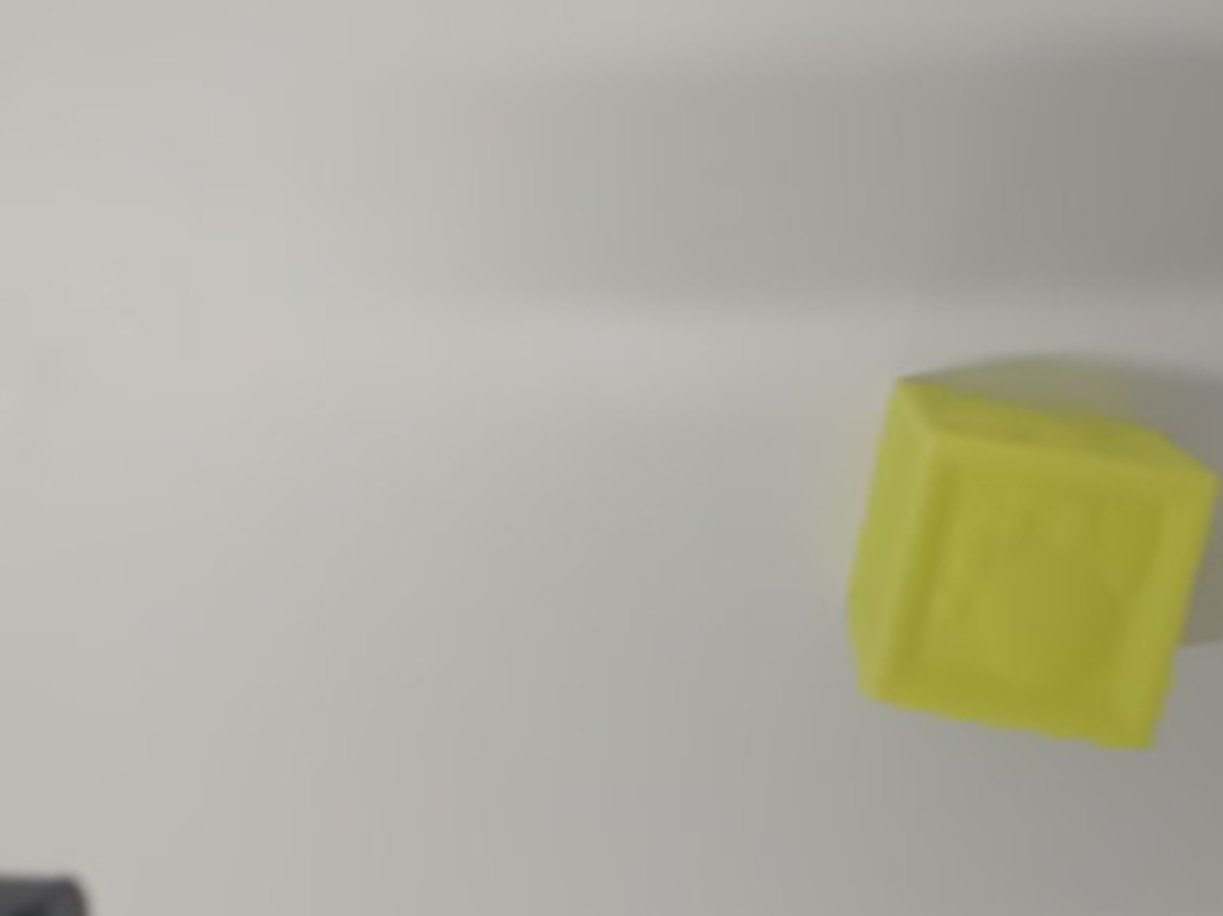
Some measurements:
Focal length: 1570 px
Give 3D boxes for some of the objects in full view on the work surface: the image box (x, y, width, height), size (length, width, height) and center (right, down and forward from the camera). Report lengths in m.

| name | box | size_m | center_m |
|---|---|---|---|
| yellow cube | [851, 382, 369, 366] | [0.058, 0.057, 0.053] | [0.079, 0.018, 0.310] |

